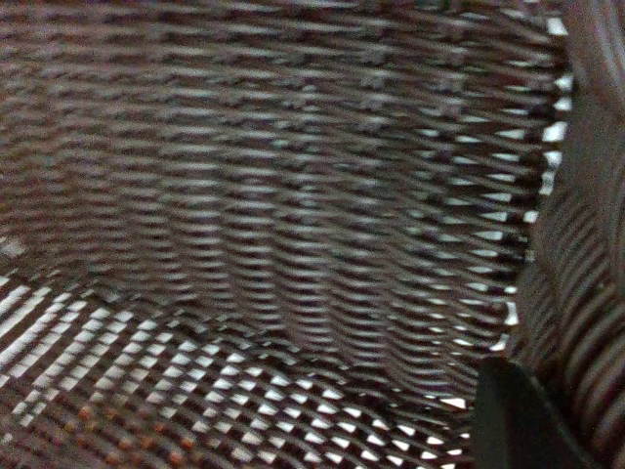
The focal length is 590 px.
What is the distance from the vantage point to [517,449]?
9.1 centimetres

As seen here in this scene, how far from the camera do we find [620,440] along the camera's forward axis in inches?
3.82

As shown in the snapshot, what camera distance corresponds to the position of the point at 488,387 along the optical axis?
11.4cm

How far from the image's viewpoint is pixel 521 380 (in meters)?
0.11

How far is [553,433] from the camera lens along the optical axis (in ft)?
0.31

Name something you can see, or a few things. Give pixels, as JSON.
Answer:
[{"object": "dark weave", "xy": [274, 194]}]
